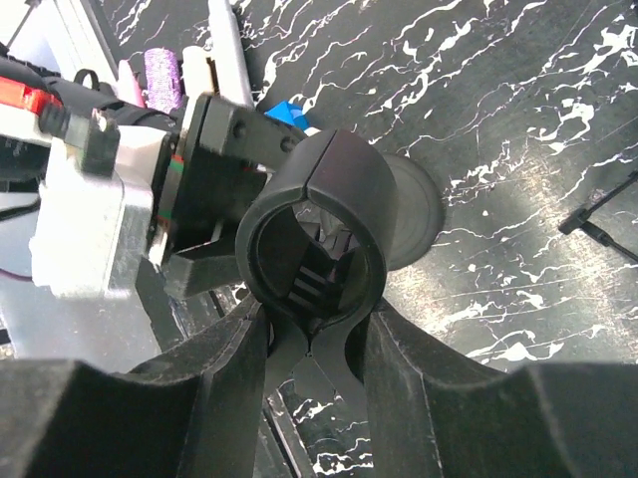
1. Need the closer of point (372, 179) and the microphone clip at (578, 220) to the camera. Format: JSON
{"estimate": "point (372, 179)"}
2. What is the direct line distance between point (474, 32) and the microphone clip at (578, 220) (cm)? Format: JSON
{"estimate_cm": 17.8}
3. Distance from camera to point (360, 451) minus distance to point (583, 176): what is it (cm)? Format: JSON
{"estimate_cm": 10.6}
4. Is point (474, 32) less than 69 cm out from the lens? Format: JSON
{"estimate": true}
